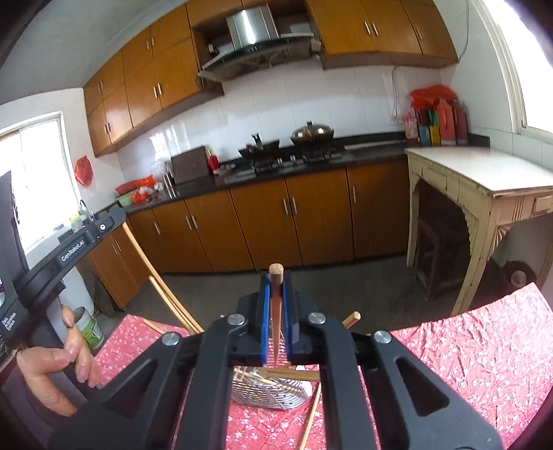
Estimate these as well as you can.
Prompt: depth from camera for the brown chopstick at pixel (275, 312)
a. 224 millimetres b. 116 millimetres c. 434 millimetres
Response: b. 116 millimetres

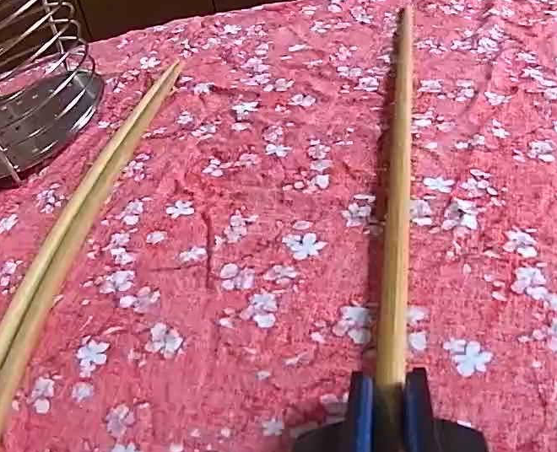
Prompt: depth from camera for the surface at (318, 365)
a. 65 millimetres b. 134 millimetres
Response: b. 134 millimetres

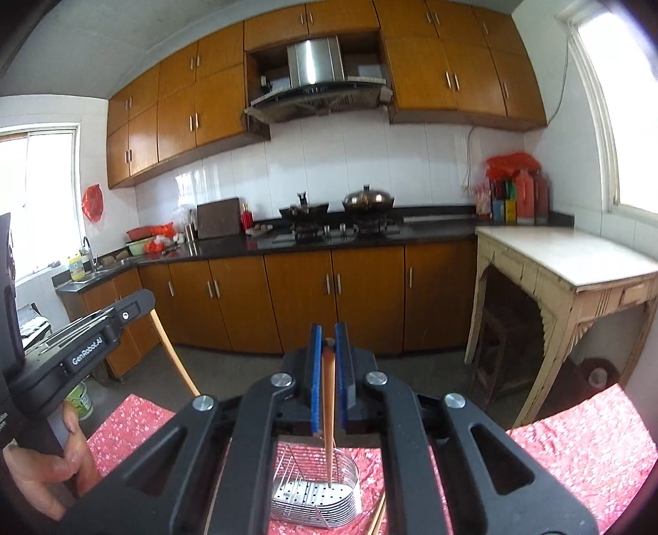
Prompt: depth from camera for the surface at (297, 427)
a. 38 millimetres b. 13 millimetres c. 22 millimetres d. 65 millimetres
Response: d. 65 millimetres

